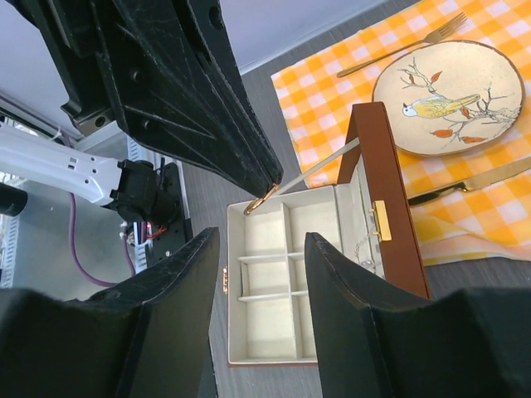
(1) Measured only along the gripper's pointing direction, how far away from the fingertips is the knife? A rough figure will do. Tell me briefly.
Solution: Around 22 cm to go.
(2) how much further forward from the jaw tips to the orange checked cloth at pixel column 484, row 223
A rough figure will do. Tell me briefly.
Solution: 16 cm along the approach axis.
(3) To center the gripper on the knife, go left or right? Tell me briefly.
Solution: Should be right.
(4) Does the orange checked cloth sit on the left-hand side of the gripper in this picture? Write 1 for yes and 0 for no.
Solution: 0
